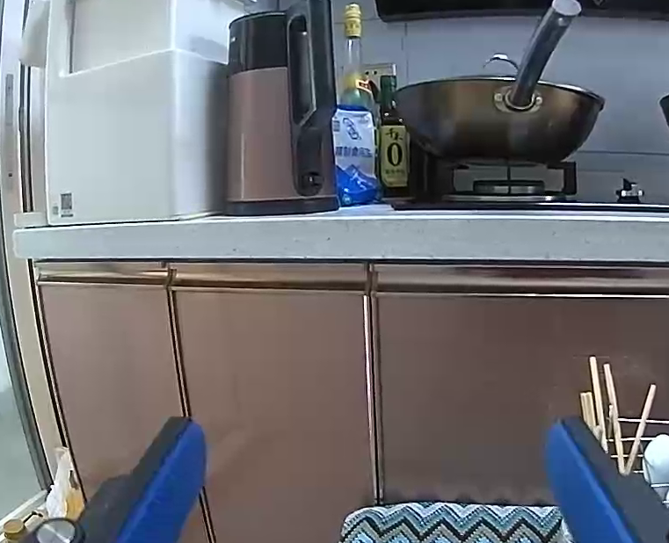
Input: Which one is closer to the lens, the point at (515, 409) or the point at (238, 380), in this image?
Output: The point at (515, 409).
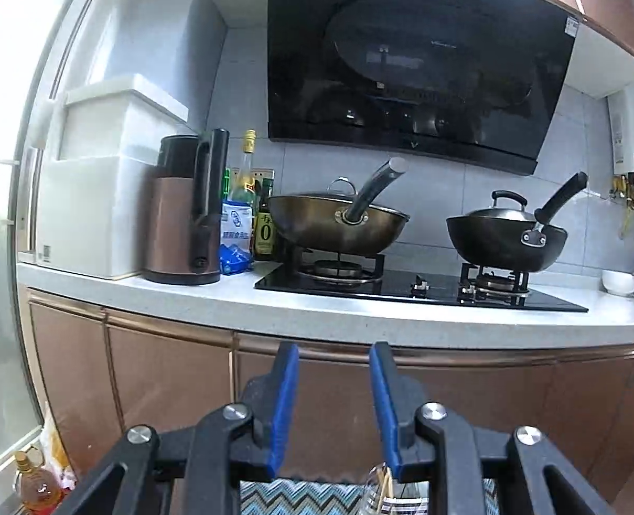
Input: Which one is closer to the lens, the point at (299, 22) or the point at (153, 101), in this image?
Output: The point at (153, 101).
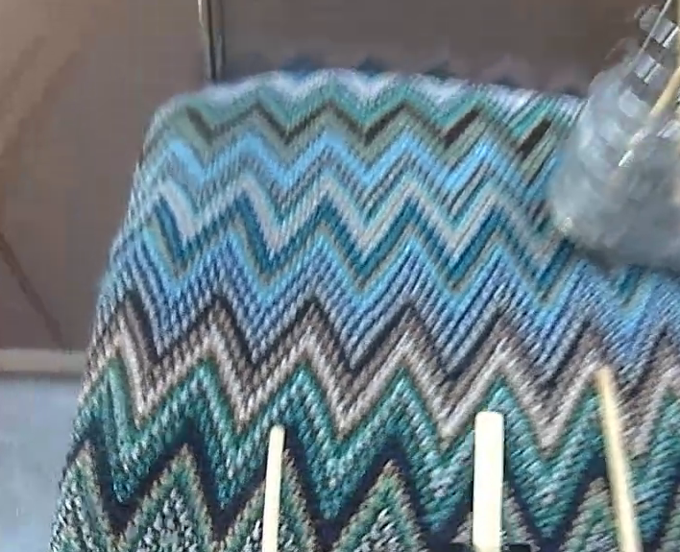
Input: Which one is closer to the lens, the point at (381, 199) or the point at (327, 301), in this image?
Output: The point at (327, 301).
